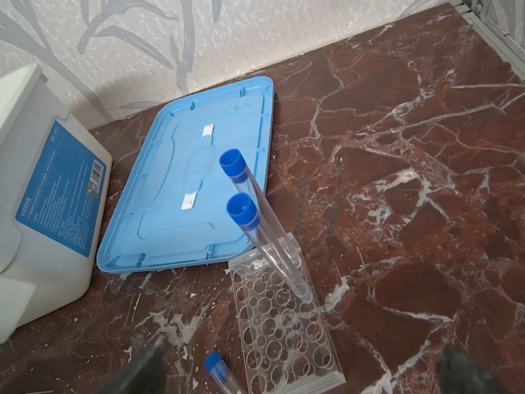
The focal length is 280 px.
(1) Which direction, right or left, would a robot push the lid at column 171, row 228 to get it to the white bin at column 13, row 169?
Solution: left
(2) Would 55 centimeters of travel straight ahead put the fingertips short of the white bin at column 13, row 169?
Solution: no
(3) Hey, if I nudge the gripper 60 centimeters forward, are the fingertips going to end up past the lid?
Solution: yes
